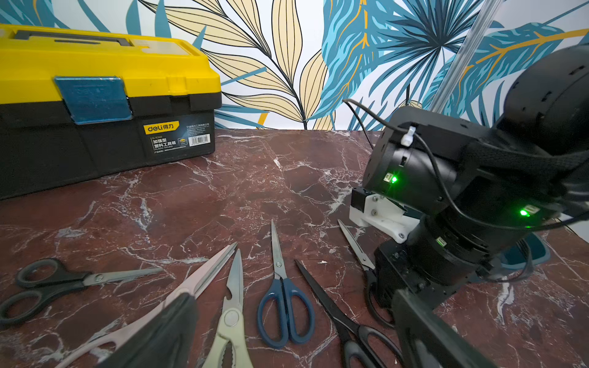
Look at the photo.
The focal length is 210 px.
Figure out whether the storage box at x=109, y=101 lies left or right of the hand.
left
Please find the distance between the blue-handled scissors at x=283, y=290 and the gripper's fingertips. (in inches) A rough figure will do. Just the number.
7
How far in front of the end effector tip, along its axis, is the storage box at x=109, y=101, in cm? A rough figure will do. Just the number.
24
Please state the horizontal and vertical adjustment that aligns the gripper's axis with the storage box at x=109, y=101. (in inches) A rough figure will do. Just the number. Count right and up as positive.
[-10, 2]
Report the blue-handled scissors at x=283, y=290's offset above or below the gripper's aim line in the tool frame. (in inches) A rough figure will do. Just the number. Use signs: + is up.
-6
